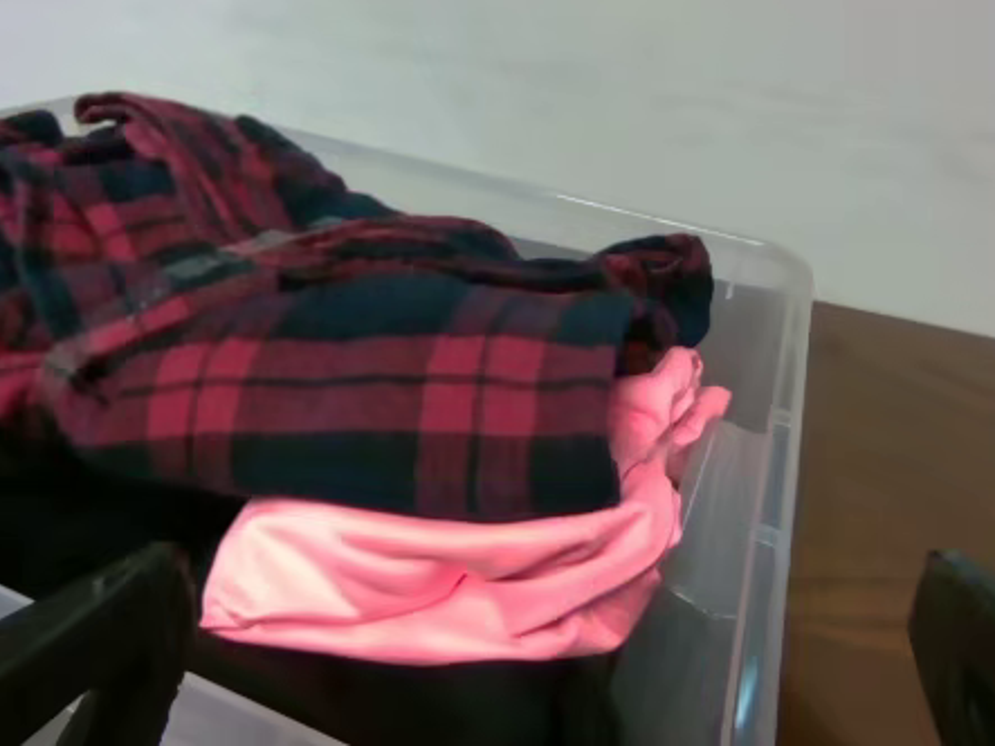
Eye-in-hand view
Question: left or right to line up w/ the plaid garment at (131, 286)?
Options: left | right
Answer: left

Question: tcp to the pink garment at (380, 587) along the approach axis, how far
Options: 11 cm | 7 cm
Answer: 7 cm

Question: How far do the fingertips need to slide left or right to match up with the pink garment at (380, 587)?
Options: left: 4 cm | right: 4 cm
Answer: left: 4 cm

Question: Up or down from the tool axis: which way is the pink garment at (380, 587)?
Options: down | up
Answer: down

